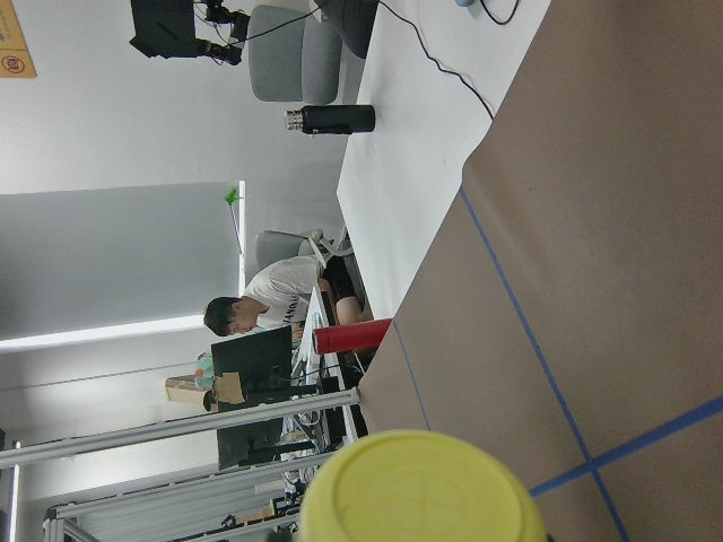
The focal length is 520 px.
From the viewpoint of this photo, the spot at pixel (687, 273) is 42 centimetres away.
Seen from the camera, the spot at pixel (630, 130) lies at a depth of 46 centimetres.
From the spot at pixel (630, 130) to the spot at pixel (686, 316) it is 17 centimetres.
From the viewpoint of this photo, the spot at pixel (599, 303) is 52 centimetres away.
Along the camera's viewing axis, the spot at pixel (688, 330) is 43 centimetres out.
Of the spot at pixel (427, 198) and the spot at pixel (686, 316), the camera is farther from the spot at pixel (427, 198).
